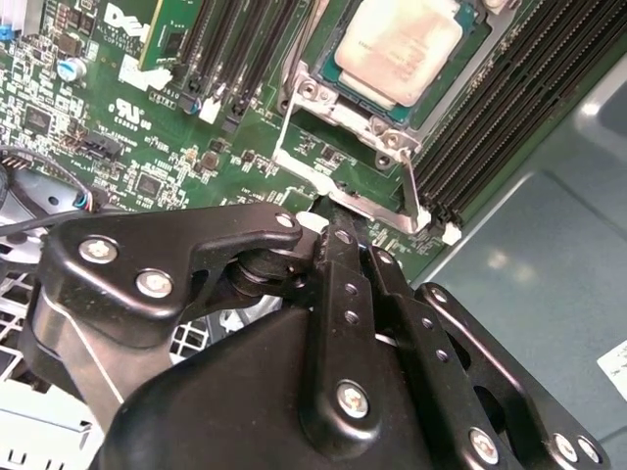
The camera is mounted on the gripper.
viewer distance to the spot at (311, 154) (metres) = 0.196
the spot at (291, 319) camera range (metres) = 0.083
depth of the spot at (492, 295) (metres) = 0.183
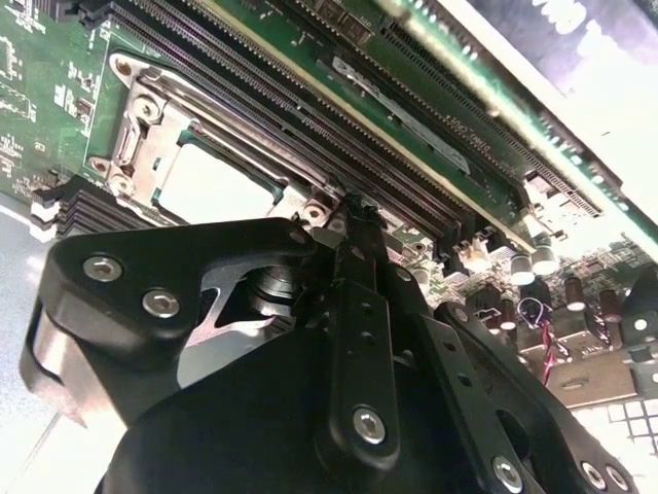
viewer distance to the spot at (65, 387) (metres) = 0.074
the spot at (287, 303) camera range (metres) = 0.111
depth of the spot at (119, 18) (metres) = 0.117
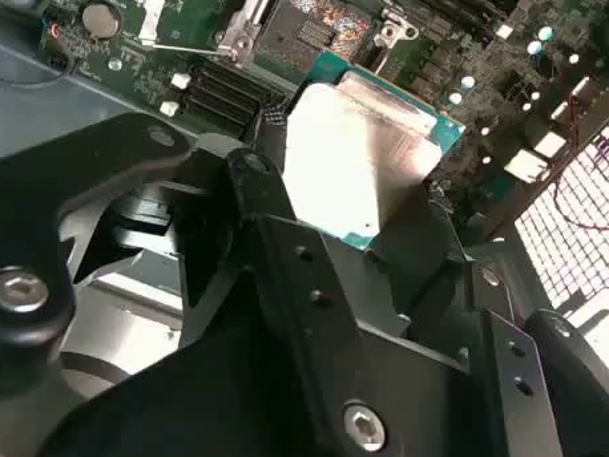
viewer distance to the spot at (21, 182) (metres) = 0.076
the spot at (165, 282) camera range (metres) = 0.235
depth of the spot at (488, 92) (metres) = 0.319
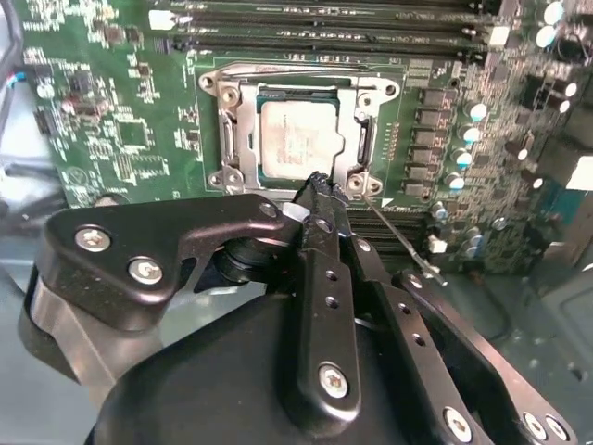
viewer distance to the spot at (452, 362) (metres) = 0.097
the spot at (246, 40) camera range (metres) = 0.176
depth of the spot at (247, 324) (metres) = 0.074
